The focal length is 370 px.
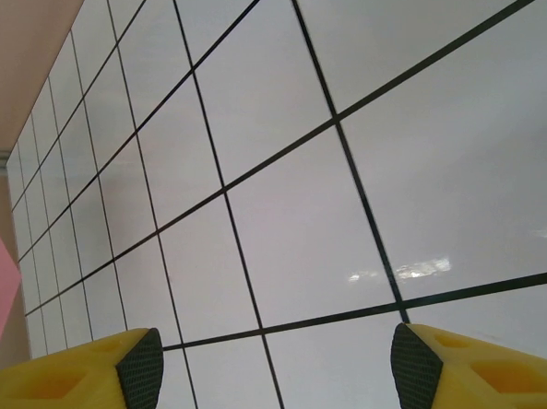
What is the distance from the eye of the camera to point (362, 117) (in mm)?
186

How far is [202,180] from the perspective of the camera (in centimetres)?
27.7

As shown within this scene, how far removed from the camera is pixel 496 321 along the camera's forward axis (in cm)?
14.7

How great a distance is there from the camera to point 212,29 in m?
0.264

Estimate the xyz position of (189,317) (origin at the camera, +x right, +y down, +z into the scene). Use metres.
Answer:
(-0.068, 0.092, 0.293)

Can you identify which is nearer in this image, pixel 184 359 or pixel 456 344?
pixel 456 344

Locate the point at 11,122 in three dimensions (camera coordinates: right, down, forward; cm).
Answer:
(-47.0, -14.6, 64.4)

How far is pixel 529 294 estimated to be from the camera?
5.48 inches

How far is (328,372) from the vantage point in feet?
0.664

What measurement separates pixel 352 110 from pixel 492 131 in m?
0.066

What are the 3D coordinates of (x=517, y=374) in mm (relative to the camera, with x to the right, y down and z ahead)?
(46, 32, 68)

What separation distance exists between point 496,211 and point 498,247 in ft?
0.047

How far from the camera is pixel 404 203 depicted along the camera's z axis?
172mm

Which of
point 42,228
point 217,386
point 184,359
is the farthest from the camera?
point 42,228

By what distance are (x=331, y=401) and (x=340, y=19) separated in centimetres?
20.8

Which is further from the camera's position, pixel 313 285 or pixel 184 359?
pixel 184 359

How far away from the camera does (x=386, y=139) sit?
0.177m

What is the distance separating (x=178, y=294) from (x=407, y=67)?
0.239m

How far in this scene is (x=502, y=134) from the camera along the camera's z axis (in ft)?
0.474

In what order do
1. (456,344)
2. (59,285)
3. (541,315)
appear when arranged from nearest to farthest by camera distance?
(456,344), (541,315), (59,285)

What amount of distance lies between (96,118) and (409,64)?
357 mm

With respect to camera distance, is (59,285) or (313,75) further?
(59,285)

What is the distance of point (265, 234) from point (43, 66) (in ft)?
1.608
